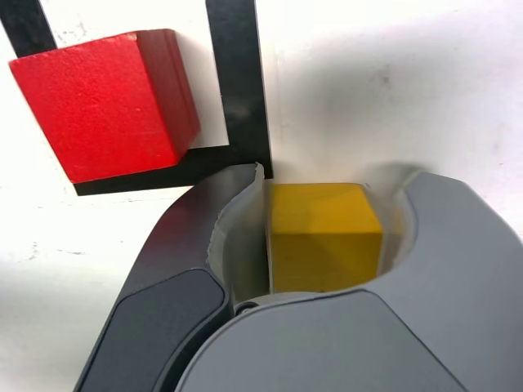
Reading this image like a line of English text, which would you reach first, the red cube at pixel (109, 100) or the straight black strip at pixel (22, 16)?
The straight black strip
If this image were projected onto a thin translucent screen, which side of the straight black strip would the red cube at pixel (109, 100) seem to be on, left or right, to someone standing beside the projector?
Right
Compared with the red cube at pixel (109, 100), does the straight black strip have more room between it and the photo's top edge?
No
